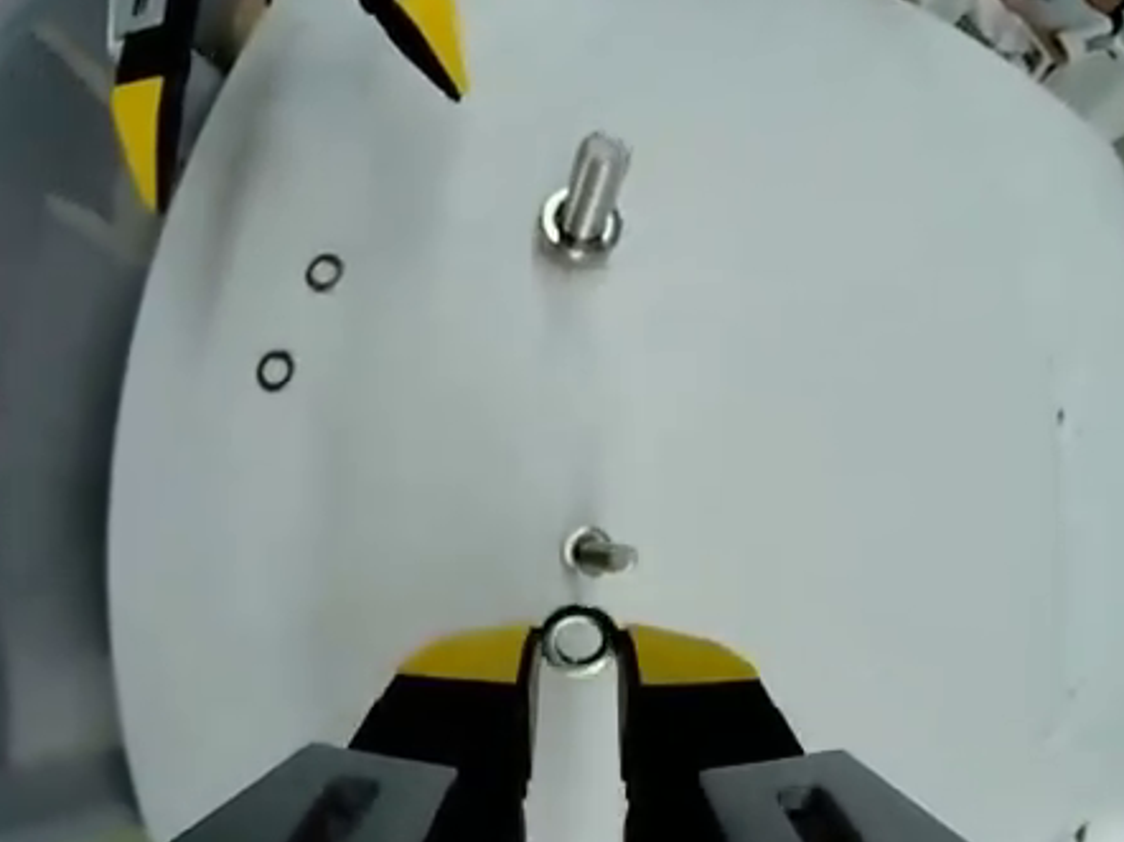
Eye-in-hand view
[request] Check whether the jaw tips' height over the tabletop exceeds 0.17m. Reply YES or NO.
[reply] NO
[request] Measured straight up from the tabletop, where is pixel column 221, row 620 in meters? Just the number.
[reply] 0.000
